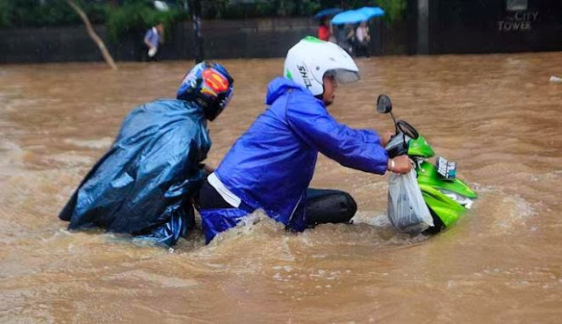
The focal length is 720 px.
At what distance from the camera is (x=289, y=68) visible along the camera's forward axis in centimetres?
393

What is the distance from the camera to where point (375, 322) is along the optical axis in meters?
2.87

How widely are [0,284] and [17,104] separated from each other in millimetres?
9362

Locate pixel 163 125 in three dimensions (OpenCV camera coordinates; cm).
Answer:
(-68, -22, 421)

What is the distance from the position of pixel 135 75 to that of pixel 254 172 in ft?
45.5

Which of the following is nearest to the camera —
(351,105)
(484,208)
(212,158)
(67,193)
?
(484,208)

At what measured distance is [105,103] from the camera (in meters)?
12.0

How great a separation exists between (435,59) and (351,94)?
701 centimetres

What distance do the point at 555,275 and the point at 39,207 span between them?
3.73 m

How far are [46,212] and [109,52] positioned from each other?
57.9 ft

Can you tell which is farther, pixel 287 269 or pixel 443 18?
pixel 443 18

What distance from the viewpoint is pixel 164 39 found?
70.9ft

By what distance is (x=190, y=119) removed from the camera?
4262 millimetres

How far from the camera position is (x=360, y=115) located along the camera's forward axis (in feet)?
31.1

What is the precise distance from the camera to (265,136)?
3895 millimetres

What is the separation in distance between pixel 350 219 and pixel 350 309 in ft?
4.44

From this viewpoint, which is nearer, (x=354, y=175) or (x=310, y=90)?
(x=310, y=90)

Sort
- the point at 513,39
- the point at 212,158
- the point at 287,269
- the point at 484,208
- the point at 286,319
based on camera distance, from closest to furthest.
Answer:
the point at 286,319, the point at 287,269, the point at 484,208, the point at 212,158, the point at 513,39

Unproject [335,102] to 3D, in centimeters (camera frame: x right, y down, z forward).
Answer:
(83, -90, 1091)

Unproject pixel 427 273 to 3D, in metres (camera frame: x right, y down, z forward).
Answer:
(0.68, 0.52, 3.37)

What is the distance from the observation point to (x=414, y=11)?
1994cm

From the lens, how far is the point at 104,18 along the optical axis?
885 inches
